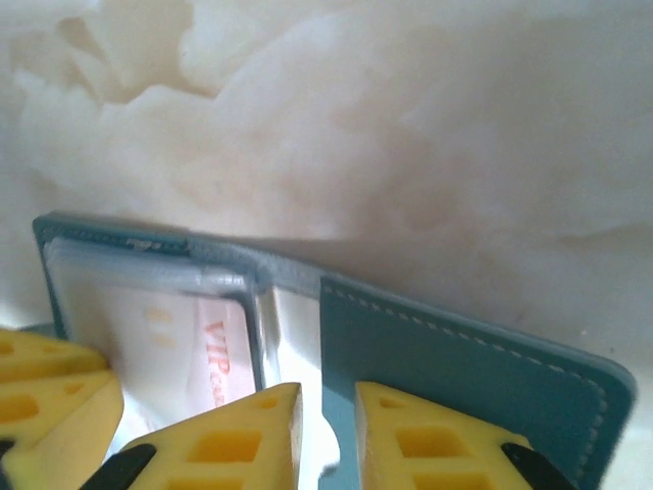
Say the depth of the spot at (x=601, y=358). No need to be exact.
About 8 cm from the camera.
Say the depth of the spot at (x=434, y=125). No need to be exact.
About 8 cm from the camera.
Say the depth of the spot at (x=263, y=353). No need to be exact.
About 10 cm from the camera.
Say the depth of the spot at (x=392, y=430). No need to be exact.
About 7 cm from the camera.
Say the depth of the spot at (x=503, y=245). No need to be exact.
About 8 cm from the camera.
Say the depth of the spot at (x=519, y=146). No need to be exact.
About 7 cm from the camera.
